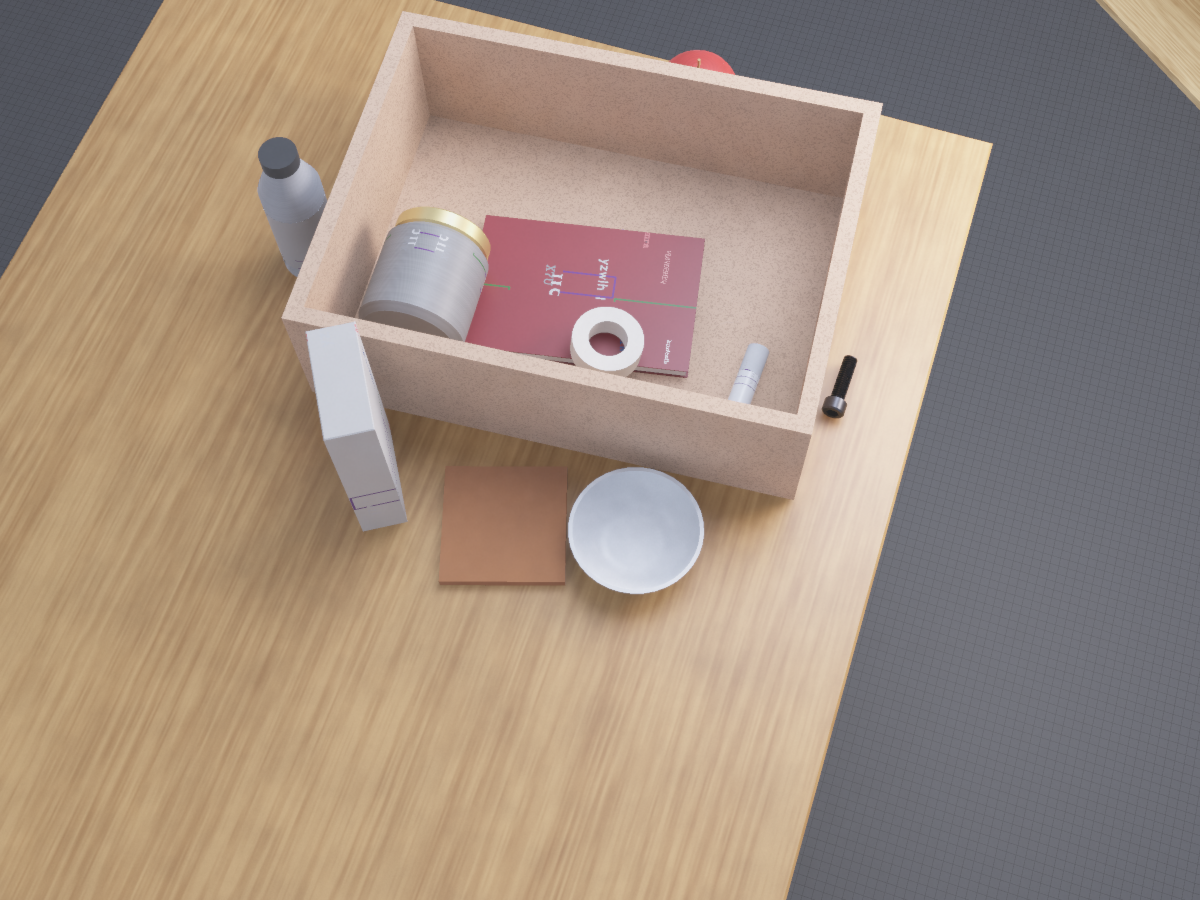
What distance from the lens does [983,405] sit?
6.390 ft

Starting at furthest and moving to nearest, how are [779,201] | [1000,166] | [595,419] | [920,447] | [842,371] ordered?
1. [1000,166]
2. [920,447]
3. [779,201]
4. [842,371]
5. [595,419]

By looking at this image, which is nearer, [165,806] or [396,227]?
[165,806]

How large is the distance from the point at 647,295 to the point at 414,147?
0.25m

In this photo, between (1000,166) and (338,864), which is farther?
(1000,166)

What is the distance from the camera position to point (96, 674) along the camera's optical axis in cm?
110.2

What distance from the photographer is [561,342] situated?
1.20m

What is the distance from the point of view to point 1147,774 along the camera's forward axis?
174.1cm

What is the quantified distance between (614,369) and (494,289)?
134mm

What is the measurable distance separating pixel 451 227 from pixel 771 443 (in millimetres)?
312

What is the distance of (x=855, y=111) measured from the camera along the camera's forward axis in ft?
3.81

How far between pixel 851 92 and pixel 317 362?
136.2 cm

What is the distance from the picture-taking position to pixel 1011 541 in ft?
6.12

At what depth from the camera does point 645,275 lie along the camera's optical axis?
122.5 cm

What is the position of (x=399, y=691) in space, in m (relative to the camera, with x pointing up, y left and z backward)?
(-0.180, 0.149, -1.093)

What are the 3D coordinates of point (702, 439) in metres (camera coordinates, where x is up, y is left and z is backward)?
(0.008, -0.077, -1.096)

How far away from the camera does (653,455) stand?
3.753 feet
